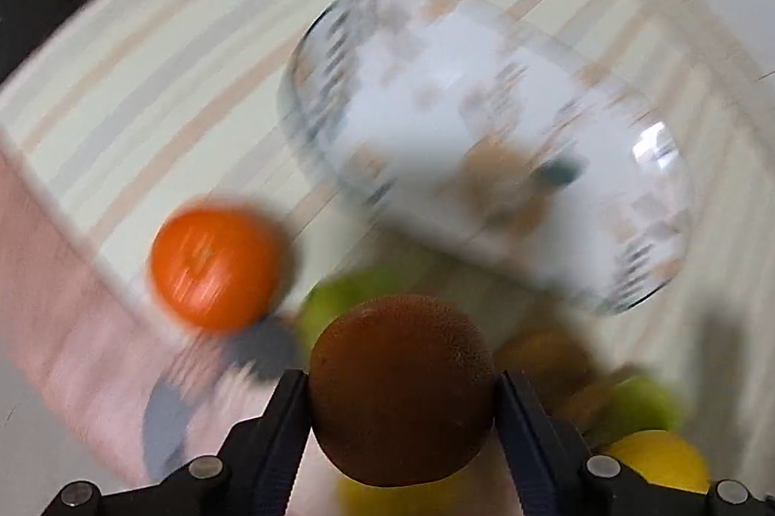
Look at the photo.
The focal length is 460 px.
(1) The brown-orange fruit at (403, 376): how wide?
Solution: 47mm.
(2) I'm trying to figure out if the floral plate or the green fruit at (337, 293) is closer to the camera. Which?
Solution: The green fruit.
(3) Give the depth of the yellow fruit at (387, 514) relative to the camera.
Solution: 186mm.
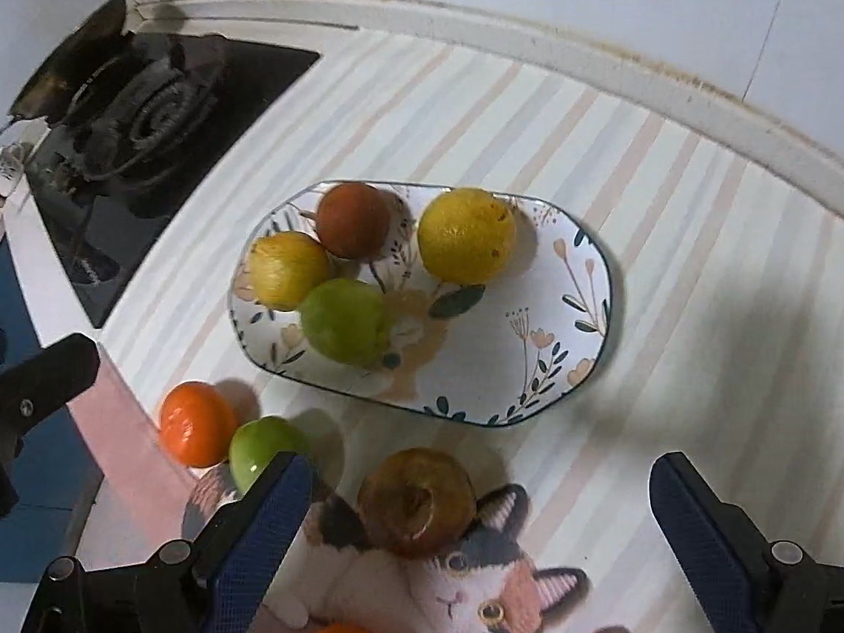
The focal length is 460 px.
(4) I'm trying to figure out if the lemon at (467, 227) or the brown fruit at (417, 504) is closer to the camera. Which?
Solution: The brown fruit.
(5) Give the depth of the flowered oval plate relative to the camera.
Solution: 293mm.
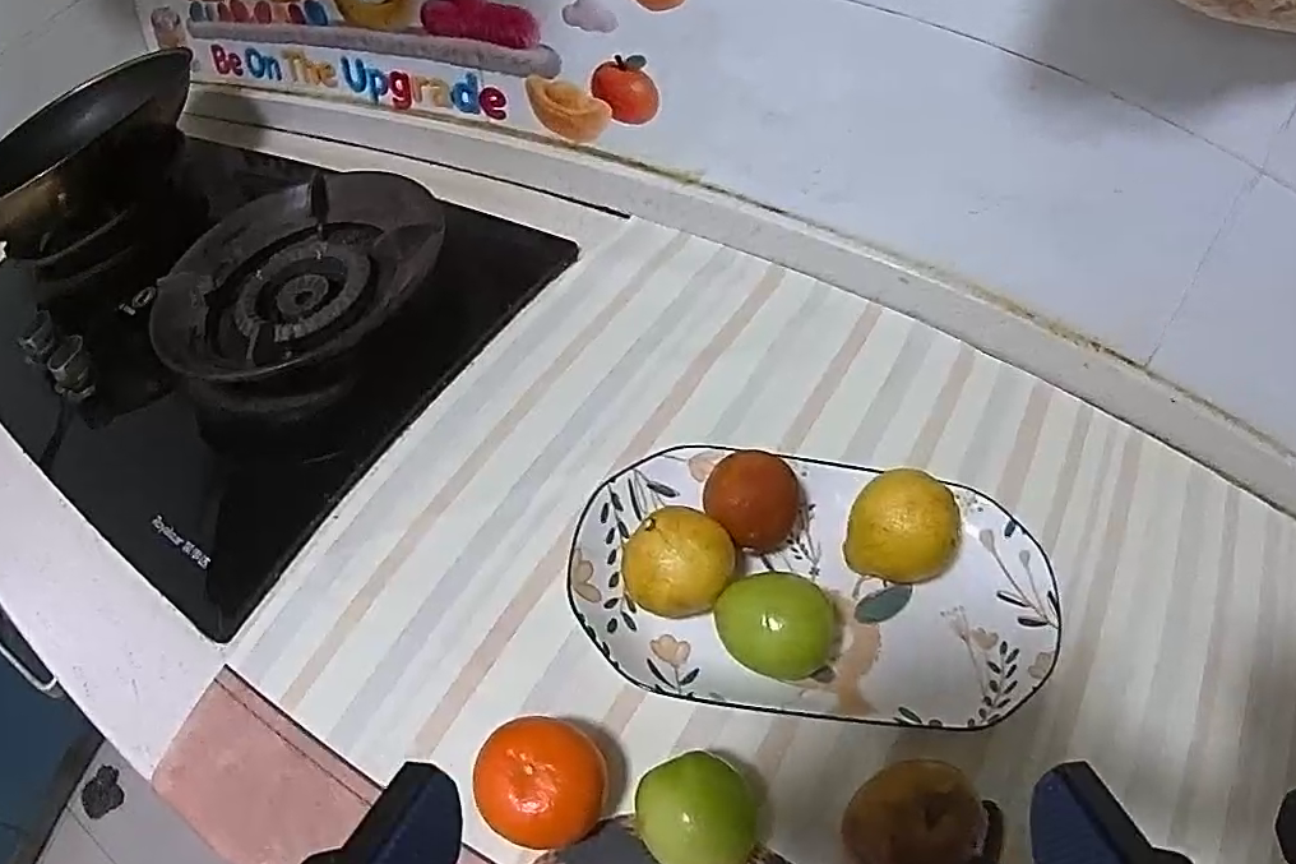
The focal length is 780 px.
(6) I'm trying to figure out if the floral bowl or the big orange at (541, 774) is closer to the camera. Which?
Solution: The big orange.
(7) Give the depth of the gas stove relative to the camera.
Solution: 459mm.
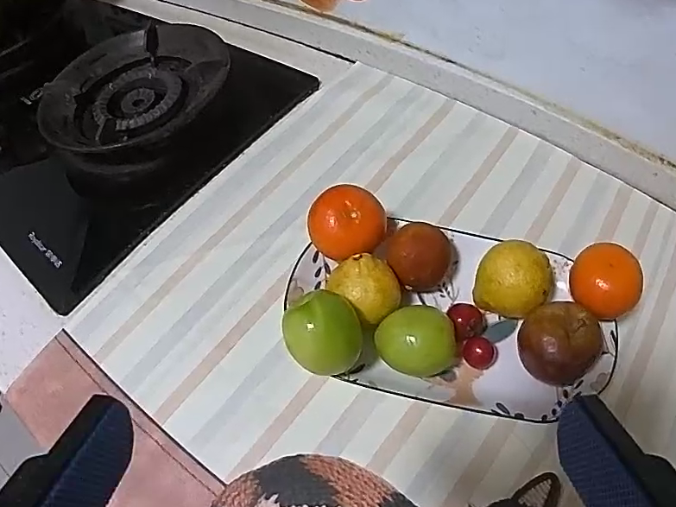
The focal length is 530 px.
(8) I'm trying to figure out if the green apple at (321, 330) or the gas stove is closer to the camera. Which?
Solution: The green apple.
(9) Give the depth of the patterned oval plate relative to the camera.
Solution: 389mm.
